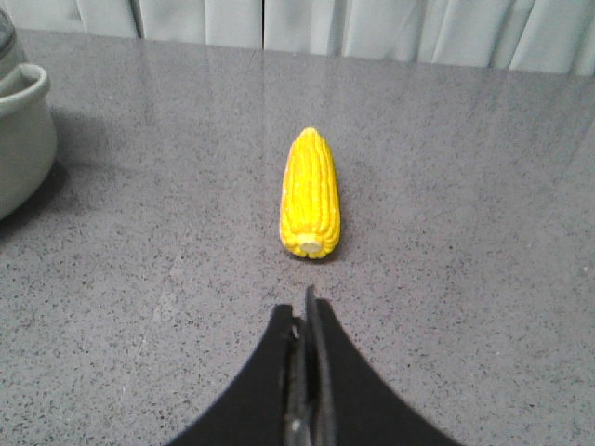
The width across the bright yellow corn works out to 5 centimetres.
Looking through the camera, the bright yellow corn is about 37 centimetres away.
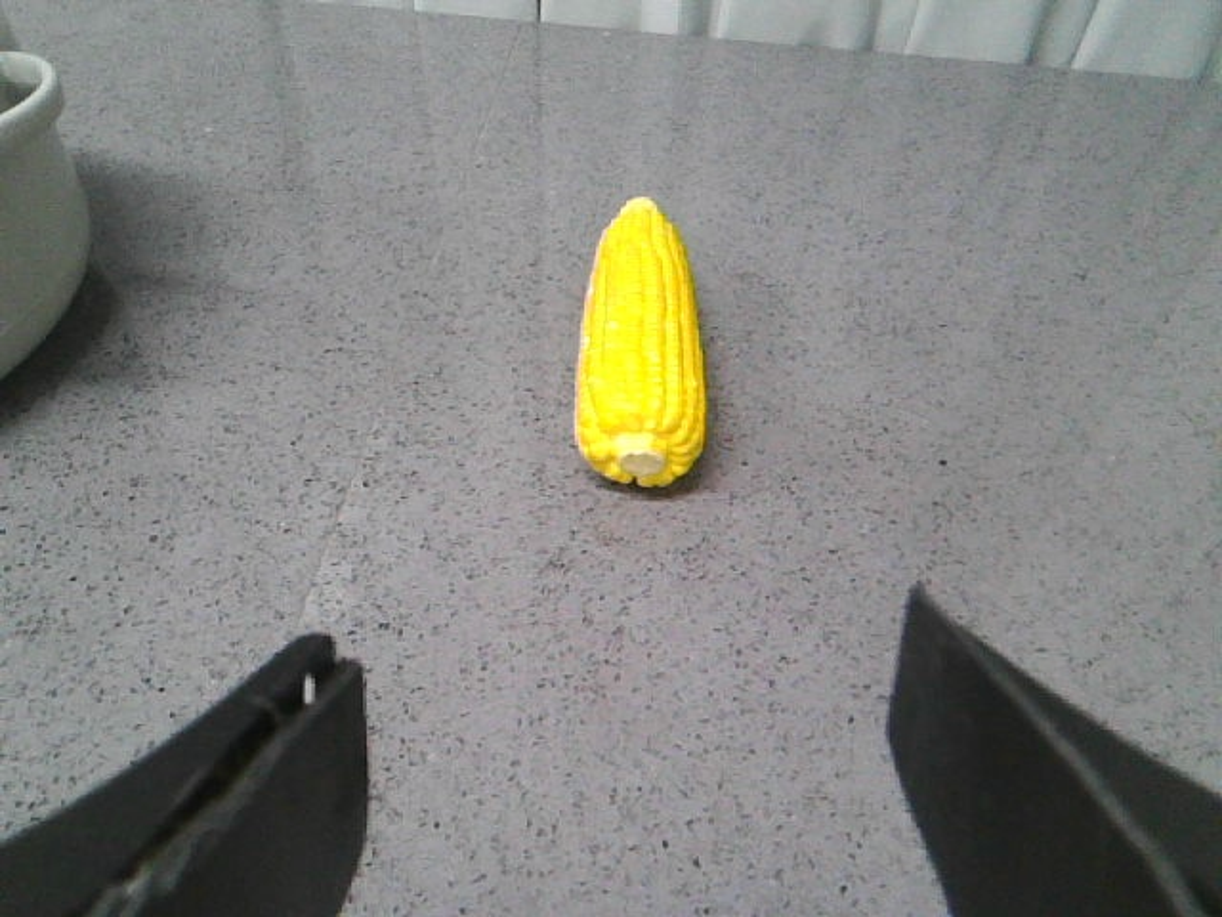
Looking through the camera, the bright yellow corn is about 36 centimetres away.
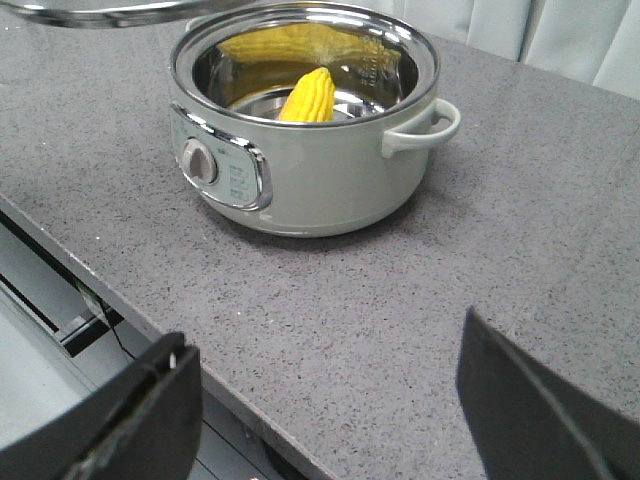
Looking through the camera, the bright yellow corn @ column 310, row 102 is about 47 centimetres away.
